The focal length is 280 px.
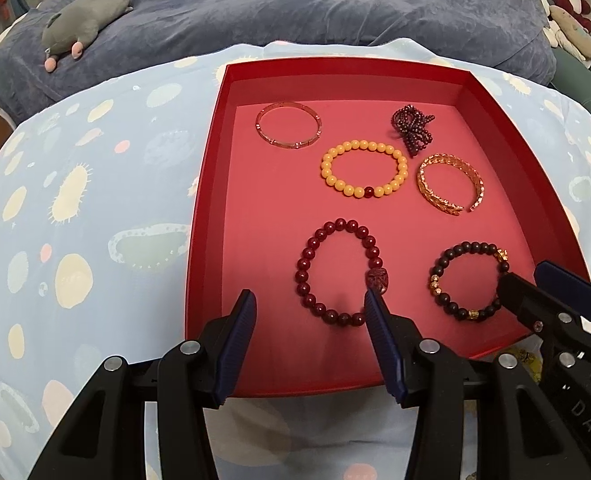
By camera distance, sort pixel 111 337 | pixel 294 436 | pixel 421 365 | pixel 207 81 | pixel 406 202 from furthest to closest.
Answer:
pixel 207 81, pixel 406 202, pixel 111 337, pixel 294 436, pixel 421 365

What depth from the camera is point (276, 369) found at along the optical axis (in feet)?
0.460

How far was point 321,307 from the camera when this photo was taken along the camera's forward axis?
0.151m

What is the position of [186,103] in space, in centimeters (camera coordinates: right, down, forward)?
(-11.7, -14.2, 25.0)

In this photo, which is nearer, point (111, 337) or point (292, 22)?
point (111, 337)

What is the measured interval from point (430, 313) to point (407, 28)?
811 mm

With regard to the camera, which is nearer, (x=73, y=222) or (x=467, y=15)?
(x=73, y=222)

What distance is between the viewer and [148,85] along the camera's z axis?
0.277 metres

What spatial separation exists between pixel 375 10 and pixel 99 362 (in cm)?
90.2

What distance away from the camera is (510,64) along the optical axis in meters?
0.599

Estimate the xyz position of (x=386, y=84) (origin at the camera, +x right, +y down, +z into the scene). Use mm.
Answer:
(86, -148, 223)

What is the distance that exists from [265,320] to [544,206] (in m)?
0.218

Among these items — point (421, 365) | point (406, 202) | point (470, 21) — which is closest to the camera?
point (421, 365)

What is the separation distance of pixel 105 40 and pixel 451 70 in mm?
945

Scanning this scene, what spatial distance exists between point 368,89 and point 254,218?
0.548 feet

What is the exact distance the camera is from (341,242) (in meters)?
0.174

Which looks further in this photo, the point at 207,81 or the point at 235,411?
the point at 207,81

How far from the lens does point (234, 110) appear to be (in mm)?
230

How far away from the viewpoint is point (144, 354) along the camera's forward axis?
0.144 metres

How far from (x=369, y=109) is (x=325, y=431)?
0.259m

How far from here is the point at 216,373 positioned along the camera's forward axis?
0.072 m

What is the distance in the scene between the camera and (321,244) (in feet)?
0.573

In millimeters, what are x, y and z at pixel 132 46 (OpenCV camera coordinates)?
(-485, -544, 543)
